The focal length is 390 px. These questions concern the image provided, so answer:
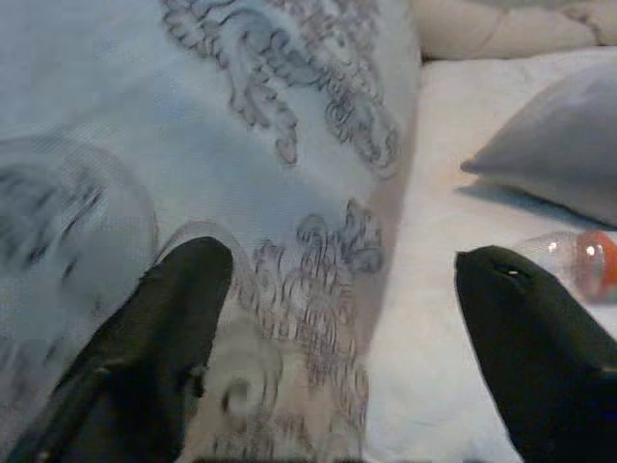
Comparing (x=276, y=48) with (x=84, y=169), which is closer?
(x=84, y=169)

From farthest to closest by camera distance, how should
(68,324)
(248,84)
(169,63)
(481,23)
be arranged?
(481,23) > (248,84) > (169,63) > (68,324)

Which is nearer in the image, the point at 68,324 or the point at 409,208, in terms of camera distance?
the point at 68,324

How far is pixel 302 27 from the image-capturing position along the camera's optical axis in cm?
30.3

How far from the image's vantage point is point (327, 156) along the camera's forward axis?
29.3cm

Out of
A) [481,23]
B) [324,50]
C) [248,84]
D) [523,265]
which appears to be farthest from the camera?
[481,23]

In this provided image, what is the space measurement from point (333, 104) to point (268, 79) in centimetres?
8.2

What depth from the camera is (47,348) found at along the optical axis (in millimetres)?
114

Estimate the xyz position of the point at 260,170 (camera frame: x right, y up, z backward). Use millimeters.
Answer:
(-28, 34, -222)

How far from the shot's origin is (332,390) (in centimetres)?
25.2

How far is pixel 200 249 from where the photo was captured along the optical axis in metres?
0.094

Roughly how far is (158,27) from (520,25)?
1.009 meters

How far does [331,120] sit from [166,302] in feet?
0.860

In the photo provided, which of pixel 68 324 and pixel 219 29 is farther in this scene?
pixel 219 29

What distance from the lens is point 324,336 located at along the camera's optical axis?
0.840 feet

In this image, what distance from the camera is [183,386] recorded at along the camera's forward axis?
0.228 ft

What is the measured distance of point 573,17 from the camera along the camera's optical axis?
3.035ft

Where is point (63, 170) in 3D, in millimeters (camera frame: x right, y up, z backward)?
(-82, 20, -130)

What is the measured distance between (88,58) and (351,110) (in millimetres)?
239

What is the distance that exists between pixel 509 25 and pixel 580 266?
793 mm

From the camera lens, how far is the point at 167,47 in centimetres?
18.2

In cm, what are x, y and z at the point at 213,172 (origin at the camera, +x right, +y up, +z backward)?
(-4.6, 2.8, -18.7)

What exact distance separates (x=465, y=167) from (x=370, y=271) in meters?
0.261
